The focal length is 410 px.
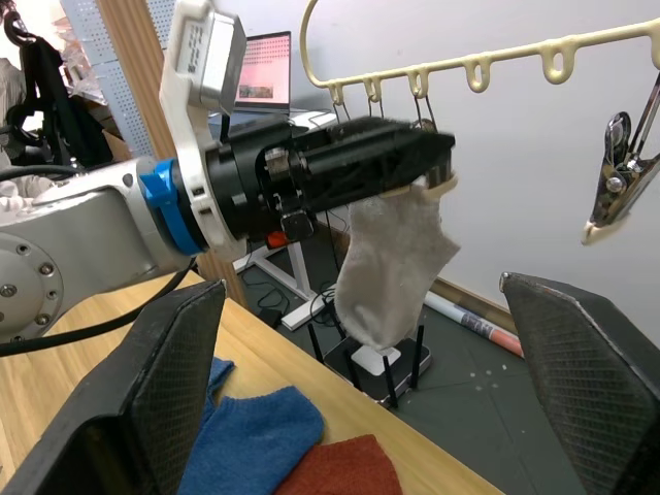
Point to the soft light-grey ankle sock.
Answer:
[396,263]

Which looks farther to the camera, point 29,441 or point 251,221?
point 29,441

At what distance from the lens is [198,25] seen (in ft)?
0.559

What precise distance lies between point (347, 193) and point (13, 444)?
0.390 metres

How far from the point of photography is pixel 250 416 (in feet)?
1.044

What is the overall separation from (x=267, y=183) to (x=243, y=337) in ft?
0.884

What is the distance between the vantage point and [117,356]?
67mm

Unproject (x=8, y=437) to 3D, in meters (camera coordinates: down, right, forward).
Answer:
(0.176, -0.292, 0.359)

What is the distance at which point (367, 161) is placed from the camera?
0.178m

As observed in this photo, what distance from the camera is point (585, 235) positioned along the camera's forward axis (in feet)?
0.535

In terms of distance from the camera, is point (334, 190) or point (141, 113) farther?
point (141, 113)

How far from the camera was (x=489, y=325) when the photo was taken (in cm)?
112.9

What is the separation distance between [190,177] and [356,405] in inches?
9.28

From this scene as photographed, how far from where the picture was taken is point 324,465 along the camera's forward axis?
0.283 m

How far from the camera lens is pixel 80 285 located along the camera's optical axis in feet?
0.597

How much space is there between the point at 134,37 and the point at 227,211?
35.1cm

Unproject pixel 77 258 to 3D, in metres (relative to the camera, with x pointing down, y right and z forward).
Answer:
(0.006, -0.114, 0.178)

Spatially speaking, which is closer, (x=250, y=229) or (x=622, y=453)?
(x=622, y=453)
